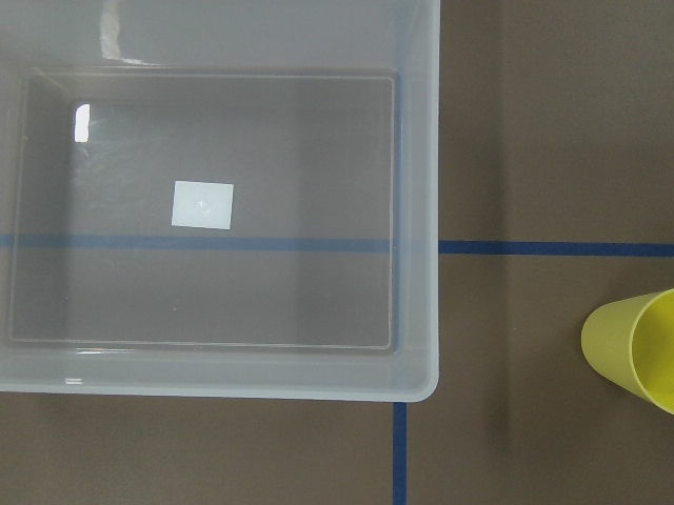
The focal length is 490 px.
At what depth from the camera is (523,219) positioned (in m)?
0.371

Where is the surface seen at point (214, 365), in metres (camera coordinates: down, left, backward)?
(0.077, 0.086, -0.340)

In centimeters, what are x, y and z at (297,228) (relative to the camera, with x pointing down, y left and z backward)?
(-2.0, 3.0, -37.3)

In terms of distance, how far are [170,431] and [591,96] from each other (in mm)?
408

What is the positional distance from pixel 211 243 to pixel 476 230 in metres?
0.201

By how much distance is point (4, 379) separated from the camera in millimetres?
274

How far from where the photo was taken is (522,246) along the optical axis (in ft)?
1.213

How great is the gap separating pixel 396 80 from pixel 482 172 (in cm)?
9.7

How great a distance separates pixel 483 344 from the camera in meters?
0.365

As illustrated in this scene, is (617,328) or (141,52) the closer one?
(617,328)

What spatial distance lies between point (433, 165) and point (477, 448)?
8.52 inches

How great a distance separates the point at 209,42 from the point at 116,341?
23.0cm

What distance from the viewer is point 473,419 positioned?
1.186 ft

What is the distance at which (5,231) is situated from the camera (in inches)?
14.58

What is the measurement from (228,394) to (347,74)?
0.830 feet

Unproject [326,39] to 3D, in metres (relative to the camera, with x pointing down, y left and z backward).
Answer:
(-0.151, 0.007, -0.342)

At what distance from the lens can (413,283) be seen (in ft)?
1.044

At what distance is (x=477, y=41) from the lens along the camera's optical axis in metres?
0.381

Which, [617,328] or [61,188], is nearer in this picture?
[617,328]

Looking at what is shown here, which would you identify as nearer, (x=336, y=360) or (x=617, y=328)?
(x=617, y=328)

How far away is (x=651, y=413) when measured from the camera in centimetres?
36.1
